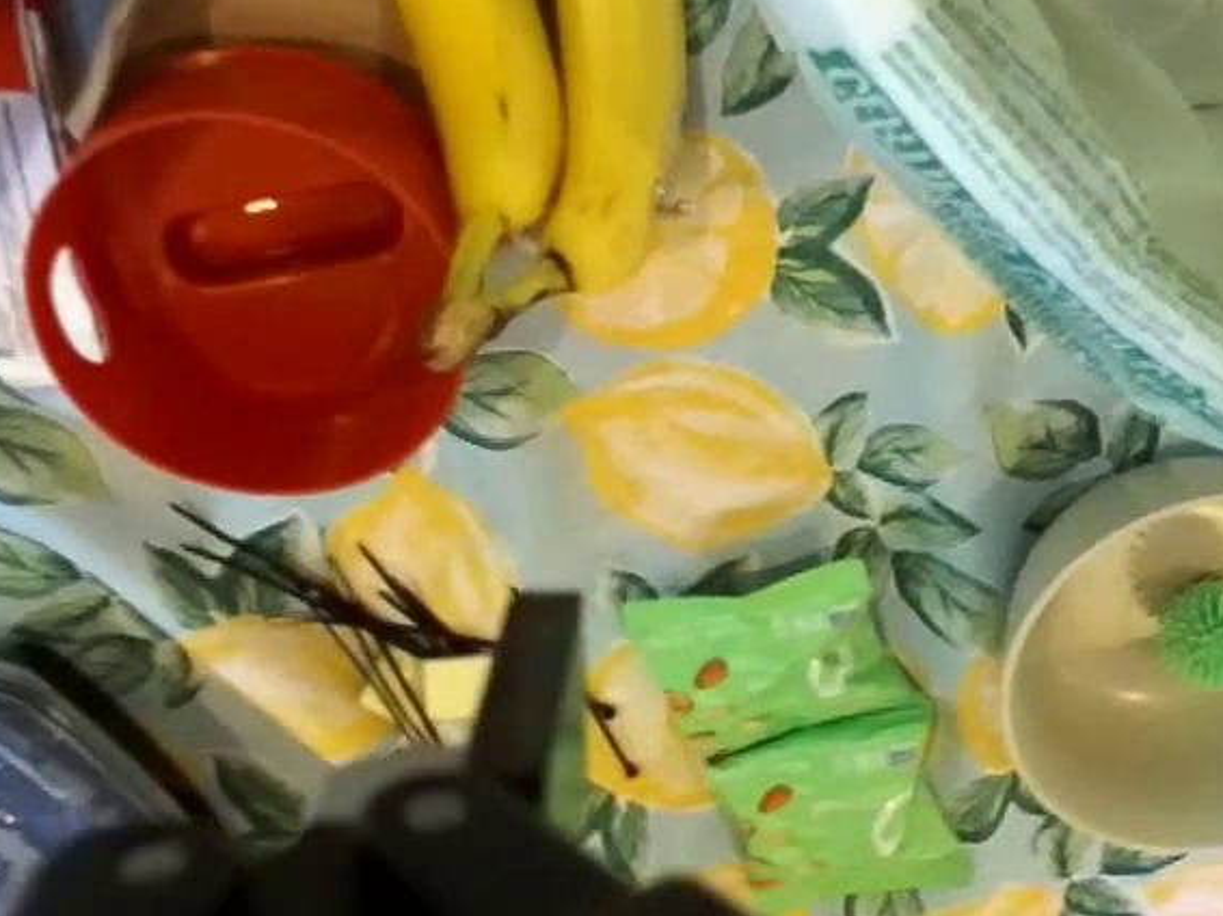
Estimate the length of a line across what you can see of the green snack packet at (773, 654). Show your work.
Real size ~ 8.1 cm
Edges: (658, 684), (876, 629)
Size in pixels = sqrt((876 - 658)**2 + (684 - 629)**2) = 225 px
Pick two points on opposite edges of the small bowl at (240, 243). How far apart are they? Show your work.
Real size ~ 12.8 cm
Edges: (231, 48), (248, 491)
Size in pixels = sqrt((248 - 231)**2 + (491 - 48)**2) = 443 px
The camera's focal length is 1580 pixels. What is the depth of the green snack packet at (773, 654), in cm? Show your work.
Depth = focal length * real size / size in pixels = 1580 * 8.1 / 225 = 56.9 cm
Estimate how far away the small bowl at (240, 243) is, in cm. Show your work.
Depth = focal length * real size / size in pixels = 1580 * 12.8 / 443 = 45.7 cm
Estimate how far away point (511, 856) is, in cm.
11.0
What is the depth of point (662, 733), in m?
0.587
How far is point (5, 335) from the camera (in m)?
0.492
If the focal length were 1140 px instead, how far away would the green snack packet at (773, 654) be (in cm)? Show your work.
Depth = focal length * real size / size in pixels = 1140 * 8.1 / 225 = 41.0 cm
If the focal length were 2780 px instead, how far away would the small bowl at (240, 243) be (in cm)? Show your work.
Depth = focal length * real size / size in pixels = 2780 * 12.8 / 443 = 80.3 cm
